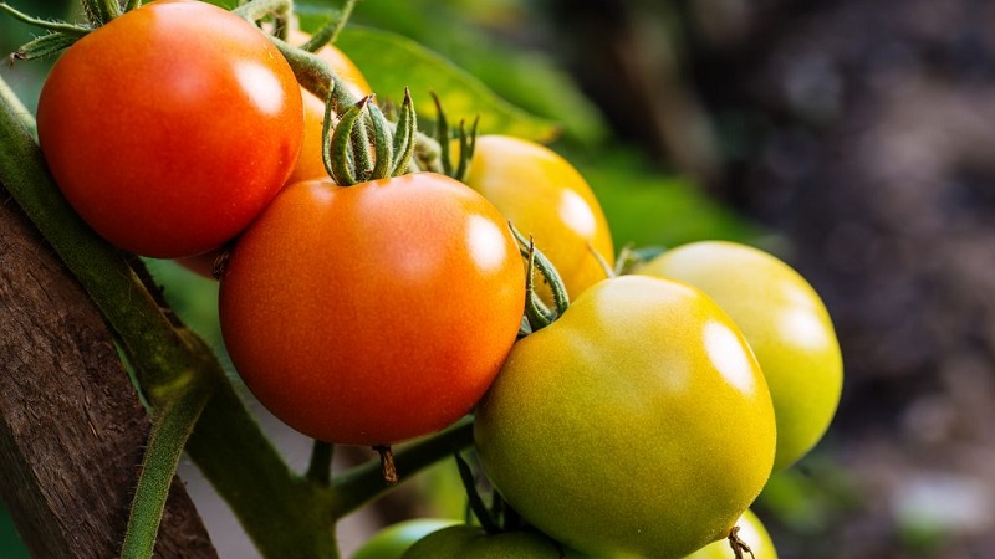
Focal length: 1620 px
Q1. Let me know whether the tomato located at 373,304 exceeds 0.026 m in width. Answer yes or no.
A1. Yes.

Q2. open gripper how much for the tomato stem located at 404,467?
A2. Roughly 0.006 m.

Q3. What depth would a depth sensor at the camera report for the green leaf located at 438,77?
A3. Roughly 0.433 m.

